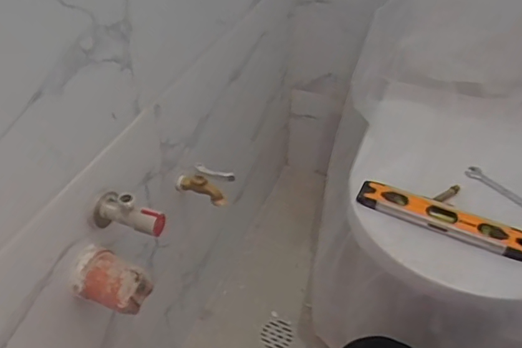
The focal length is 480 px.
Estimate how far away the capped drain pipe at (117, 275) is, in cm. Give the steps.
Edges: (75, 266), (148, 295)
True size: about 9.3 cm
Size in pixels = sqrt((148 - 75)^2 + (295 - 266)^2) = 79 px
Depth = focal length * true size / size in pixels = 480 * 9.3 / 79 = 56.5 cm
